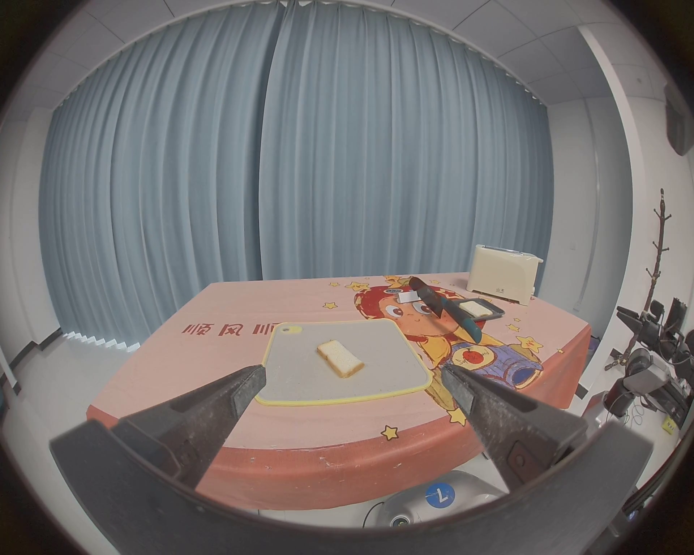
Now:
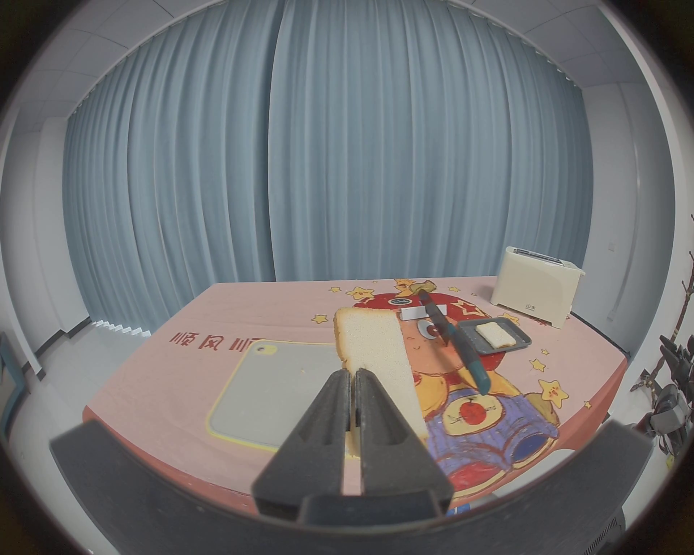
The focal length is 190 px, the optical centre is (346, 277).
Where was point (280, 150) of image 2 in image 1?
[271, 159]
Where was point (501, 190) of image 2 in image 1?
[468, 200]
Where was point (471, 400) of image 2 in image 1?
[469, 349]
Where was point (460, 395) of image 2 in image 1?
[460, 346]
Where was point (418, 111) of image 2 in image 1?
[398, 130]
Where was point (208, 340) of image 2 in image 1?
[227, 328]
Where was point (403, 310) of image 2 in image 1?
[400, 295]
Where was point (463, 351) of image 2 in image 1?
[458, 314]
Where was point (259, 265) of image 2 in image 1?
[246, 270]
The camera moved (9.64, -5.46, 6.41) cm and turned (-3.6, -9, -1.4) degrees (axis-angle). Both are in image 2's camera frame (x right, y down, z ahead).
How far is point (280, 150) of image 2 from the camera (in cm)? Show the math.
In image 1: (271, 159)
Lens distortion: too large to triangulate
Estimated depth ≈ 88.6 cm
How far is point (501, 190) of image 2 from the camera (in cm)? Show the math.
In image 1: (468, 200)
Lens distortion: too large to triangulate
Estimated depth ≈ 103.5 cm
